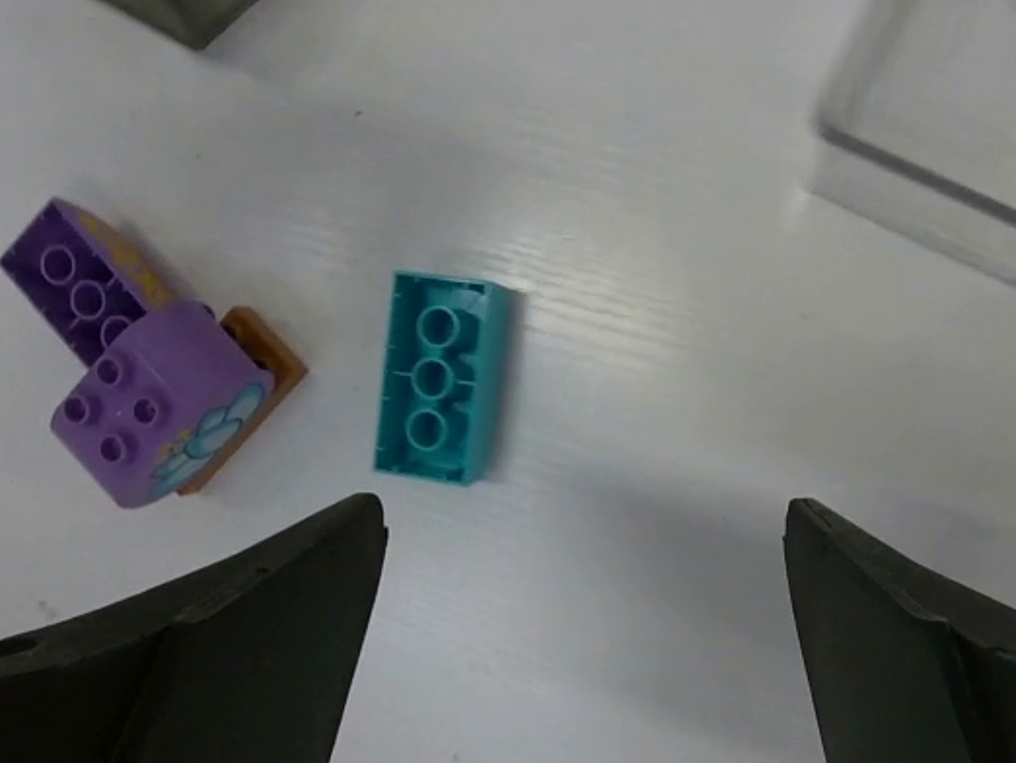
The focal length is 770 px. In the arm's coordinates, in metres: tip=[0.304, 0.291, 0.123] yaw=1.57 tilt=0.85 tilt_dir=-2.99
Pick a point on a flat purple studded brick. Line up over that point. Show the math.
Flat purple studded brick: pixel (78, 277)
Going straight down, the gripper lands at: (650, 466)
Offset right in the image ~ -0.188 m
Offset up in the image ~ 0.062 m
Image right, in the arm's axes = (cos(yaw), sin(yaw)) = (cos(1.57), sin(1.57)) = (0.001, 1.000)
Image up, in the arm's axes = (-sin(yaw), cos(yaw)) = (-1.000, 0.001)
Move = offset right * image right + offset up * image up = -0.188 * (0.001, 1.000) + 0.062 * (-1.000, 0.001) = (-0.062, -0.188) m
New position = tip + move = (0.304, 0.291) + (-0.062, -0.188) = (0.242, 0.103) m
Distance to move = sqrt((-0.062)**2 + (-0.188)**2) = 0.198 m
Lined up before moving (within 0.02 m)? 0.198 >= 0.02, so no
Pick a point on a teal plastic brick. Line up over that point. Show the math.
Teal plastic brick: pixel (442, 372)
Going straight down, the gripper lands at: (650, 466)
Offset right in the image ~ -0.065 m
Offset up in the image ~ 0.030 m
Image right, in the arm's axes = (cos(yaw), sin(yaw)) = (cos(1.57), sin(1.57)) = (0.001, 1.000)
Image up, in the arm's axes = (-sin(yaw), cos(yaw)) = (-1.000, 0.001)
Move = offset right * image right + offset up * image up = -0.065 * (0.001, 1.000) + 0.030 * (-1.000, 0.001) = (-0.030, -0.065) m
New position = tip + move = (0.304, 0.291) + (-0.030, -0.065) = (0.274, 0.226) m
Distance to move = sqrt((-0.030)**2 + (-0.065)**2) = 0.072 m
Lined up before moving (within 0.02 m)? 0.072 >= 0.02, so no
